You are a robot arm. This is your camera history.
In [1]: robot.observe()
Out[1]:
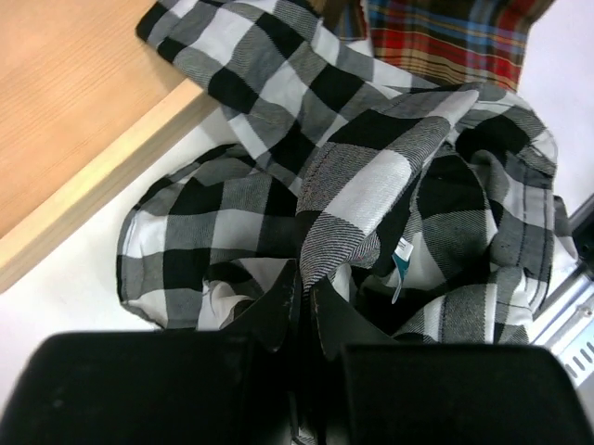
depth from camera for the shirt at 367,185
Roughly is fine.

134 millimetres

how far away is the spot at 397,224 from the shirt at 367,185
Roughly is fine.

33 millimetres

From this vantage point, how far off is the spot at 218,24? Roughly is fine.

283 millimetres

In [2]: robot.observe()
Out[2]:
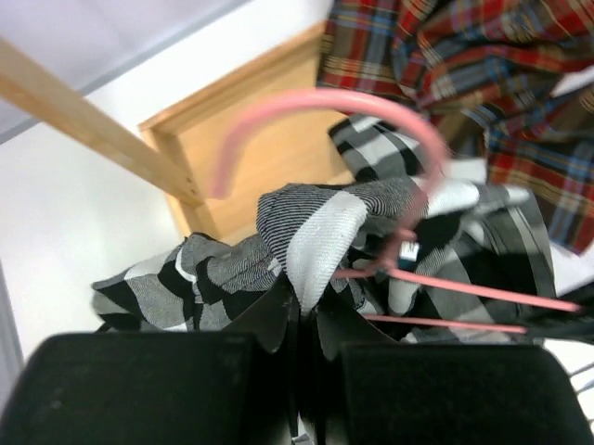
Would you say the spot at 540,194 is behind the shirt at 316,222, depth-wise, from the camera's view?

yes

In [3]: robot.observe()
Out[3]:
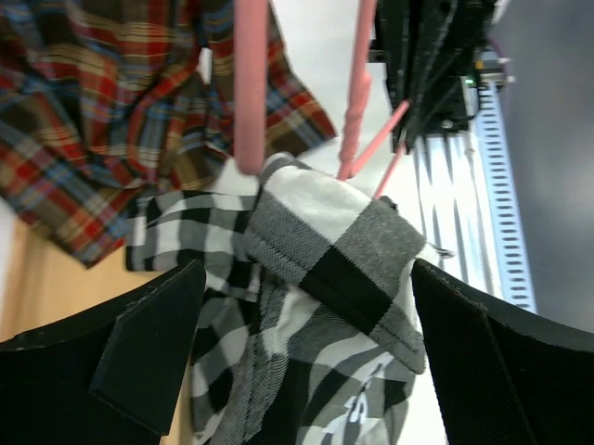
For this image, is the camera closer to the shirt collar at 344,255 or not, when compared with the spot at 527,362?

no

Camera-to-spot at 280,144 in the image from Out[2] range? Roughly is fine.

536 millimetres

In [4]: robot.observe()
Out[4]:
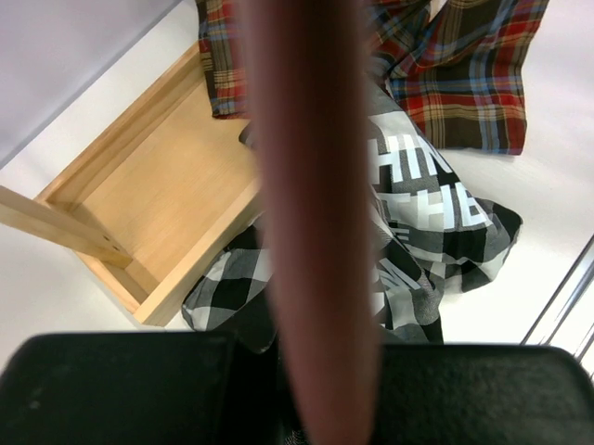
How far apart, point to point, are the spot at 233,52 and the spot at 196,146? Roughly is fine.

146 millimetres

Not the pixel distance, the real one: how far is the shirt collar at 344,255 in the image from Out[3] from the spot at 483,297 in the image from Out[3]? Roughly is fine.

47 millimetres

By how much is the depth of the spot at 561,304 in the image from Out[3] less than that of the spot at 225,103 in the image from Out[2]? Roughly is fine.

96 millimetres

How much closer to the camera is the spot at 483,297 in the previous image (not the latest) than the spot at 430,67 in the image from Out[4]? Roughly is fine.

327 millimetres

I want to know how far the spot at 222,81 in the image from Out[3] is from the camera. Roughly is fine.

426 millimetres

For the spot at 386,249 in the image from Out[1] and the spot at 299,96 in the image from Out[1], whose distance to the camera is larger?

the spot at 299,96 in the image from Out[1]

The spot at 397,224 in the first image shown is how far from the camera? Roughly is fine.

158 millimetres

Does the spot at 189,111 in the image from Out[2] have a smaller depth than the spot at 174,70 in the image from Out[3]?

no

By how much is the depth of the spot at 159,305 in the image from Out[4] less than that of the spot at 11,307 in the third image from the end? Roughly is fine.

165 millimetres

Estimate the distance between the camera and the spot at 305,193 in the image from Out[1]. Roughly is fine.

146 millimetres

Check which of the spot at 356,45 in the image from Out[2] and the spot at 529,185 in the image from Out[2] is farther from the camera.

the spot at 356,45 in the image from Out[2]

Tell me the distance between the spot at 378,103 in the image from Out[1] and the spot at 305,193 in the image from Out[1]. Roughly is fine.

219 millimetres

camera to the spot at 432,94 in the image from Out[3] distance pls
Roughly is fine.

249 millimetres

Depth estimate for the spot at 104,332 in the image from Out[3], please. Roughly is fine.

79 millimetres

